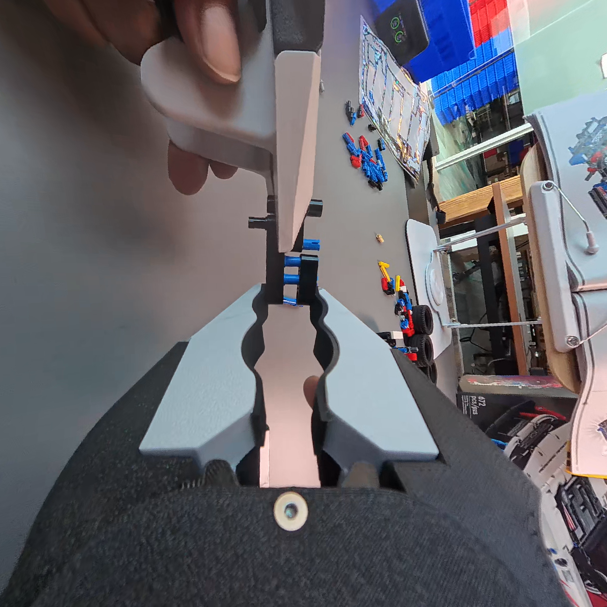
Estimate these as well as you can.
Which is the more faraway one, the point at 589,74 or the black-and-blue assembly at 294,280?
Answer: point at 589,74
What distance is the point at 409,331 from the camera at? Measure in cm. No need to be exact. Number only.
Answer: 38
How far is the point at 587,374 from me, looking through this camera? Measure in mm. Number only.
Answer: 342
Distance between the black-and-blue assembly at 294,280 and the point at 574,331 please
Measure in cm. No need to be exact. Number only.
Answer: 39
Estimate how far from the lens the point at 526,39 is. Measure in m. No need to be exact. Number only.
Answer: 3.41
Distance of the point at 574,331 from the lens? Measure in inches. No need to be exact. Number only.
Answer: 14
